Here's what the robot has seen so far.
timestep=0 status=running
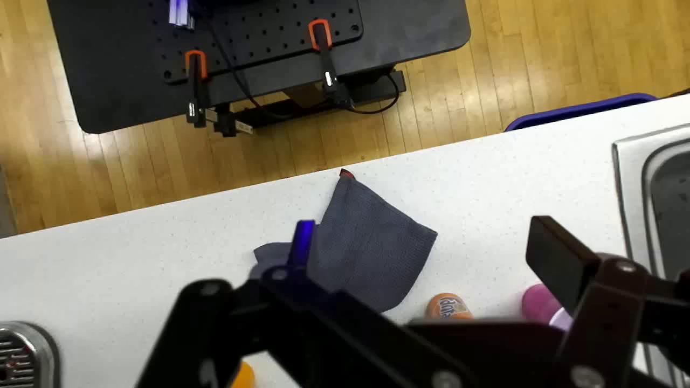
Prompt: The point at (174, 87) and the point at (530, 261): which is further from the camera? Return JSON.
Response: {"result": "point at (174, 87)"}

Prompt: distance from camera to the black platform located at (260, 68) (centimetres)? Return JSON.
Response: {"result_cm": 55.3}

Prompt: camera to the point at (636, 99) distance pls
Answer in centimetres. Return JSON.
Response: {"result_cm": 115.5}

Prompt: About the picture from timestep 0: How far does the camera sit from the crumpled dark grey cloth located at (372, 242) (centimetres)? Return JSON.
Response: {"result_cm": 55.0}

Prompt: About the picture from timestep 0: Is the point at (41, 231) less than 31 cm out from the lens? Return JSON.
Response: {"result": false}

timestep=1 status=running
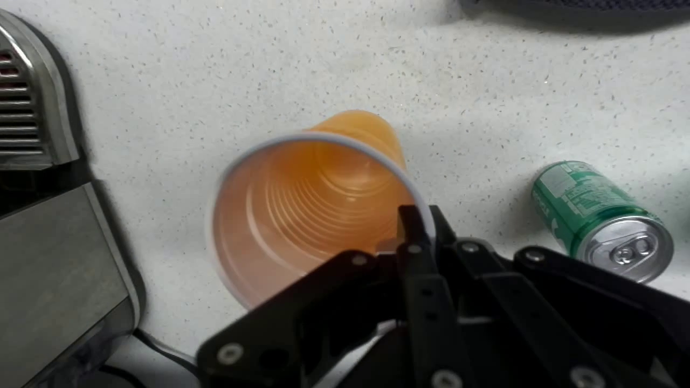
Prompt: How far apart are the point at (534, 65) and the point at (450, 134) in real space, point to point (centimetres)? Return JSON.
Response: {"result_cm": 8.0}

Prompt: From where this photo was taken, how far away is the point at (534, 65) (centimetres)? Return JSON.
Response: {"result_cm": 30.2}

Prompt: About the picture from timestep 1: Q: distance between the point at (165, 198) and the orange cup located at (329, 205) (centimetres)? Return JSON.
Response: {"result_cm": 25.5}

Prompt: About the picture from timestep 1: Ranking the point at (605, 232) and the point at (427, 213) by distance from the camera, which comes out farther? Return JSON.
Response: {"result": "point at (605, 232)"}

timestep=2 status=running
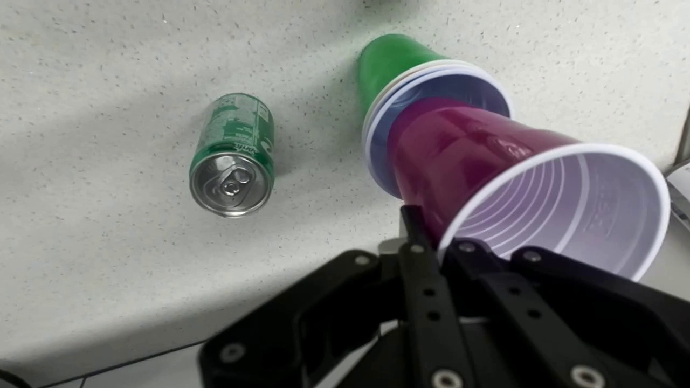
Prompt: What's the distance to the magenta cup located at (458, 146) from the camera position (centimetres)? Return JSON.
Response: {"result_cm": 15.4}

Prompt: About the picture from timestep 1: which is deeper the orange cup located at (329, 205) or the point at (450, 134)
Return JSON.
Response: {"result": "point at (450, 134)"}

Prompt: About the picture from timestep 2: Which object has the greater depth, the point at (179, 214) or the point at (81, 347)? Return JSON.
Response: {"result": "point at (81, 347)"}

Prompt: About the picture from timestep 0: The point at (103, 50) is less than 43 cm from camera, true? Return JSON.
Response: {"result": false}

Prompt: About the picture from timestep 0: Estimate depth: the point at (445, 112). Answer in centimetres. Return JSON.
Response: {"result_cm": 149.4}

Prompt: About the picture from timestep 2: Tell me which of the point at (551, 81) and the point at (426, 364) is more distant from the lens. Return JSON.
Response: {"result": "point at (551, 81)"}

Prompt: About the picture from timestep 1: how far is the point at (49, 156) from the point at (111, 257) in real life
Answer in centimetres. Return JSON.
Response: {"result_cm": 11.4}

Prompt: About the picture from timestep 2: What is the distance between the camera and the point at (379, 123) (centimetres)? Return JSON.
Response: {"result_cm": 23.2}

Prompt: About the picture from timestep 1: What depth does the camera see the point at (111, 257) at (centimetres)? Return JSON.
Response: {"result_cm": 40.2}

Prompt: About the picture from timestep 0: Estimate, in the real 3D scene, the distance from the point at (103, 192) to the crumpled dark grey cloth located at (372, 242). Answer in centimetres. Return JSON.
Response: {"result_cm": 143.5}

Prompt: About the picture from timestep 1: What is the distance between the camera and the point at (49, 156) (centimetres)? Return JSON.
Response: {"result_cm": 34.6}

